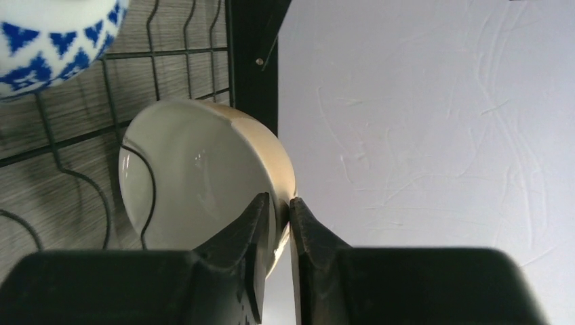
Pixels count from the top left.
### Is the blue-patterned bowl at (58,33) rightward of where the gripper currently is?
no

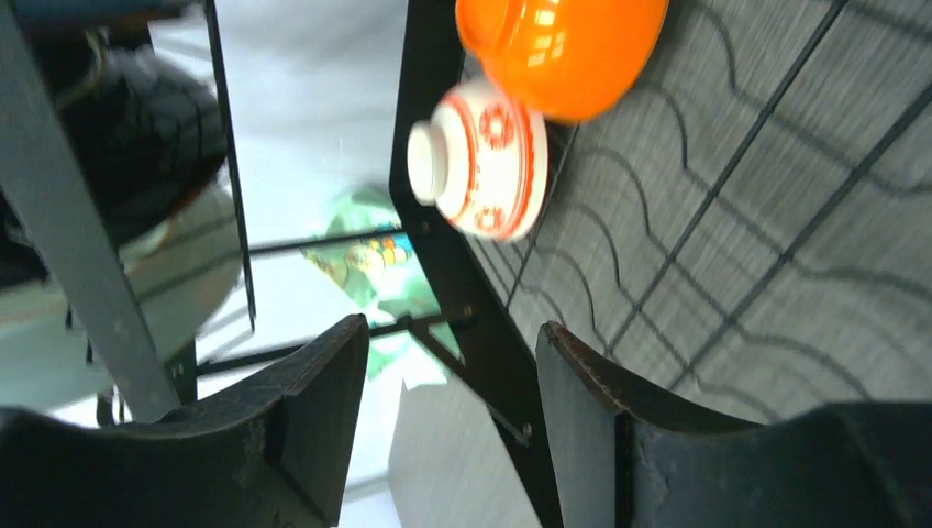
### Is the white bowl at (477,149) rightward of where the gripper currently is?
yes

